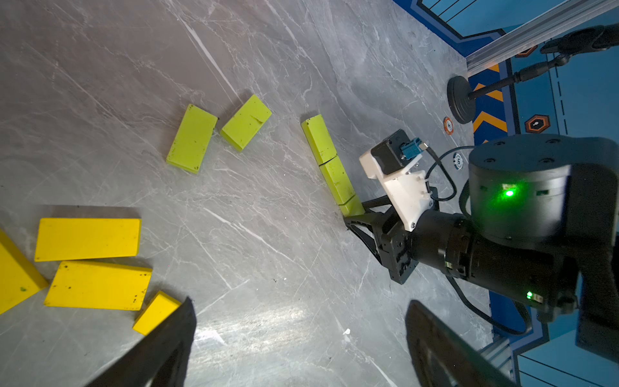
Query: Given the gripper's current pointing direction, how far ahead of the fingertips is the yellow blocks at 87,239 (cm)? Leave out the unit.
Result: 7.3
Query: lateral offset of the yellow blocks at 87,239 from the gripper fingers (cm)? Leave out the unit. Positive means right.
Result: -16.9
